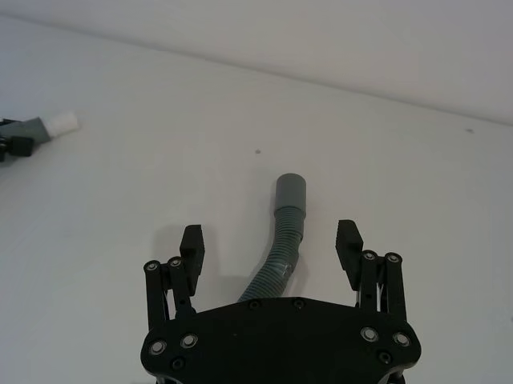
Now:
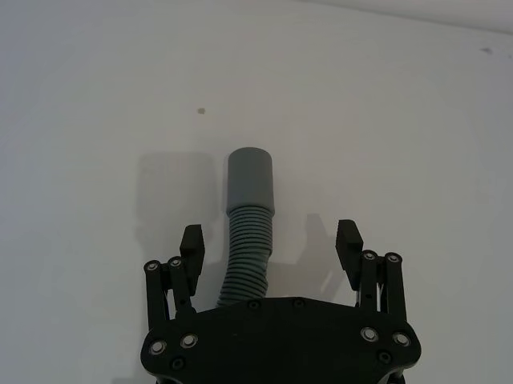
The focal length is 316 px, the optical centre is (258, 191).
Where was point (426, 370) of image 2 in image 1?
hidden
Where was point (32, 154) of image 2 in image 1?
[154, 169]
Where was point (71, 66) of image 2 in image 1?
[180, 120]
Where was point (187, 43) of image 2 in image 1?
[254, 112]
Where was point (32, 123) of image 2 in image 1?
[155, 151]
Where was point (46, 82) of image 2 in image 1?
[164, 128]
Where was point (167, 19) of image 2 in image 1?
[241, 96]
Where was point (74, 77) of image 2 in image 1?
[182, 126]
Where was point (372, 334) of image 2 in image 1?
on the gripper
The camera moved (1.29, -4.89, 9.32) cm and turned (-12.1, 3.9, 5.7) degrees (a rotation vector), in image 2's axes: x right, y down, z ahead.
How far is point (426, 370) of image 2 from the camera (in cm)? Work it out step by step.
Same point in image 1: hidden, so can't triangulate
Estimated depth ~ 15.5 cm
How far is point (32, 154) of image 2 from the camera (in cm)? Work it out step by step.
Same point in image 1: (154, 169)
Lens distortion: small
Without the rotation = (154, 169) rotated by (12.1, -3.9, -5.7) degrees = (120, 111)
Parallax in x = 120 - 32 = 88 px
Pixels from centre = 120 - 258 = -138 px
Depth = (focal length * move right - pixels from centre * move ahead) / parallax = (316 * 1.29 - (-138) * 9.32) / 88 = (407.64 - (-1286.16)) / 88 = 1693.8 / 88 = 19.2 cm
